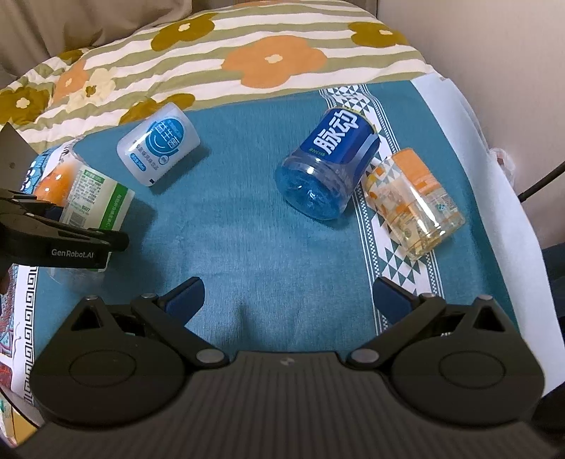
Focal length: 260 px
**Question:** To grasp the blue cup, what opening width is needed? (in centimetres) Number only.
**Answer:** 5.3

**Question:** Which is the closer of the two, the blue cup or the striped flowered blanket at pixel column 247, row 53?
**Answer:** blue cup

